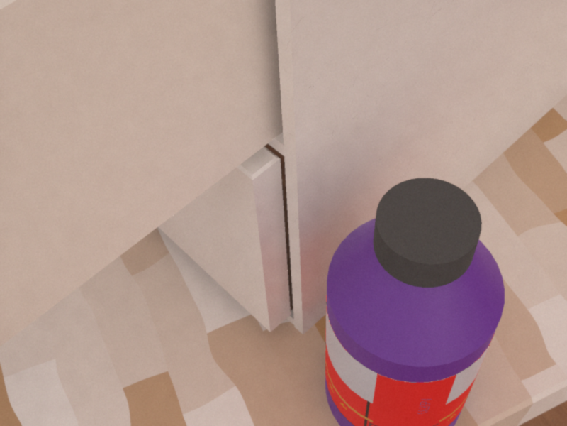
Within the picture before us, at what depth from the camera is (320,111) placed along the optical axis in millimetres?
226

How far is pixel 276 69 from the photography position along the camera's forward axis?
0.707ft

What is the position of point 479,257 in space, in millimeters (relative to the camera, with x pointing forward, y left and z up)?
(234, -60, -14)

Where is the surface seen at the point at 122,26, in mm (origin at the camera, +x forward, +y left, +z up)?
(164, 35, 40)

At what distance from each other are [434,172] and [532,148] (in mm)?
85

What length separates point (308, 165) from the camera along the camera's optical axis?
242mm

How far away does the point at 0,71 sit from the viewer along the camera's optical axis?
14.8cm

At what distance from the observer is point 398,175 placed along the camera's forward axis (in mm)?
303

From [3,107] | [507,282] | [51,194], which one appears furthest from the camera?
[507,282]

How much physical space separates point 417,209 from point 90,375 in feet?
0.577

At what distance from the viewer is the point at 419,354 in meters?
0.230

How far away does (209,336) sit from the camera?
1.097ft

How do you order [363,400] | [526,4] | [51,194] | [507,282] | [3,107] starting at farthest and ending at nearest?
1. [507,282]
2. [526,4]
3. [363,400]
4. [51,194]
5. [3,107]

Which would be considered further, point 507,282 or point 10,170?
point 507,282

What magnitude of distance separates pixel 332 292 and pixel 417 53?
0.272ft

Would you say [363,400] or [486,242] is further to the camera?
[486,242]

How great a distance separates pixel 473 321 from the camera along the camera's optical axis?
0.758 feet

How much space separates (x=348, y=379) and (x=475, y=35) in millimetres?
131

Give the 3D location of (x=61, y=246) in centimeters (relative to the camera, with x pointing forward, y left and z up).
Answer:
(19.3, 5.6, -0.9)

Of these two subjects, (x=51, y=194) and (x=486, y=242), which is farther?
(x=486, y=242)

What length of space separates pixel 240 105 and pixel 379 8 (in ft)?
0.158

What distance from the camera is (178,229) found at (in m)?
0.337

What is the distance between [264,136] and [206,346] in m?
0.131
